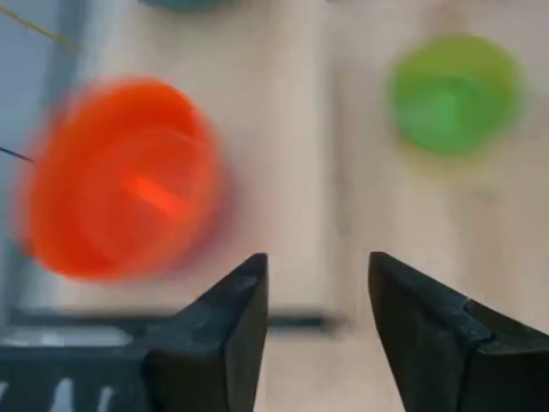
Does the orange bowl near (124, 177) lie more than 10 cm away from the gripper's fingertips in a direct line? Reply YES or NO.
YES
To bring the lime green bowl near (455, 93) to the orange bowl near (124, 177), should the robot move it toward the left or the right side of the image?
left
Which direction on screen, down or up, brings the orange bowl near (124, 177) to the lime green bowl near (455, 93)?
up
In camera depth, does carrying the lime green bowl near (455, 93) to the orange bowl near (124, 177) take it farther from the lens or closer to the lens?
closer
